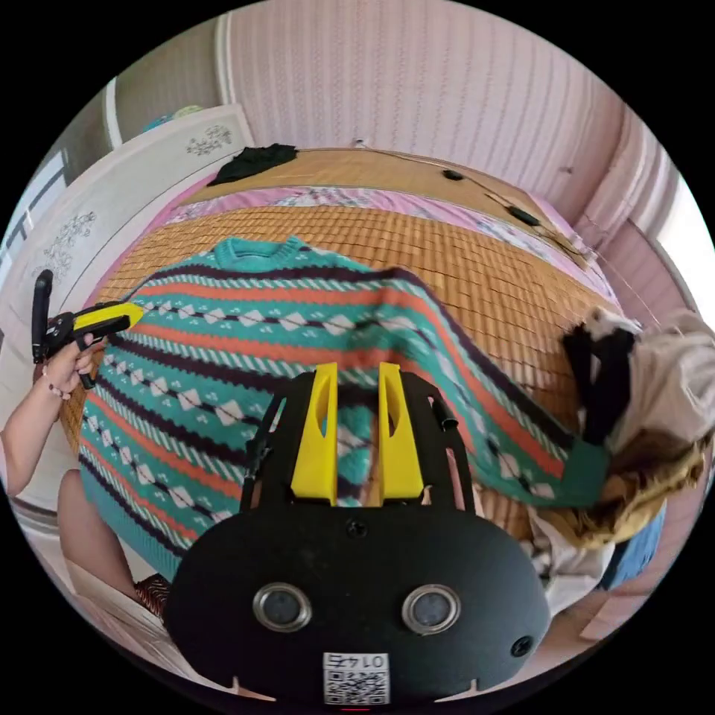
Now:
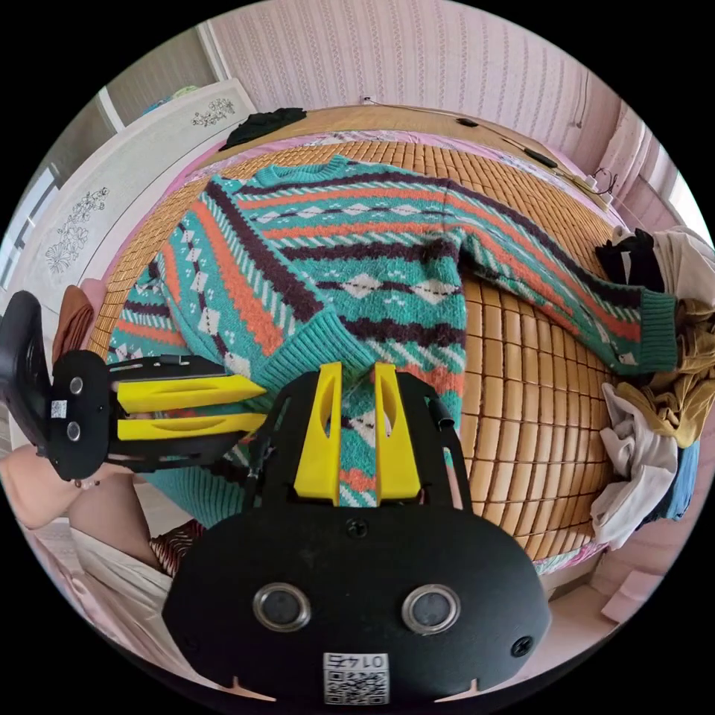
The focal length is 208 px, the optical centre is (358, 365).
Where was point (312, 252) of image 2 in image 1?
[243, 377]
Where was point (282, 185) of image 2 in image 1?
[234, 272]
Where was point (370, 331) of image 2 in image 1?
hidden
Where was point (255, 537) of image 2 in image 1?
on the gripper
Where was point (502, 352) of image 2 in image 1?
hidden
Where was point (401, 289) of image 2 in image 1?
hidden
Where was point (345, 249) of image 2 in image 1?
[271, 381]
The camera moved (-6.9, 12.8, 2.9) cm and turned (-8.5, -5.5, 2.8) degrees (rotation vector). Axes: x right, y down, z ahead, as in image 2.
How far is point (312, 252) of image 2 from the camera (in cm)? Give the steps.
Same point in image 1: (243, 377)
Lens distortion: too large to triangulate
Depth ≈ 24.1 cm
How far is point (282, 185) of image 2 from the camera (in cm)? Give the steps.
Same point in image 1: (234, 272)
Lens distortion: too large to triangulate
Depth ≈ 29.9 cm
